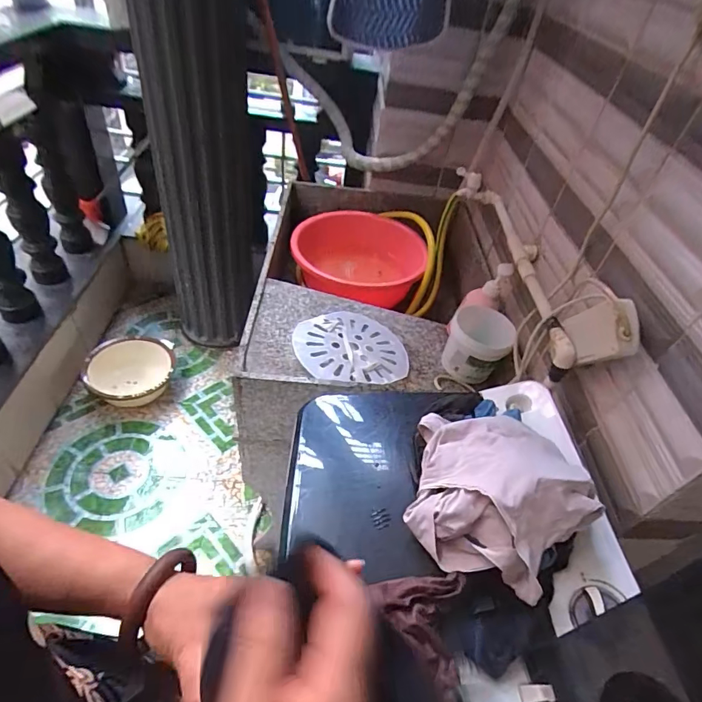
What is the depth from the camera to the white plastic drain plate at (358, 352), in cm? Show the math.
Edge pixels: (291, 343), (406, 351)
Real size across the view ≈ 23.8 cm
Apparent size = √((406 - 291)² + (351 - 343)²) = 115 px
Focal length ≈ 430 px
Distance = focal length · real size / apparent size = 430 · 23.8 / 115 = 89.0 cm
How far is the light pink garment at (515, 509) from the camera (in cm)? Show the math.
Edge pixels: (419, 421), (575, 533)
Real size across the view ≈ 23.0 cm
Apparent size = √((575 - 419)² + (533 - 421)²) = 192 px
Distance = focal length · real size / apparent size = 430 · 23.0 / 192 = 51.5 cm
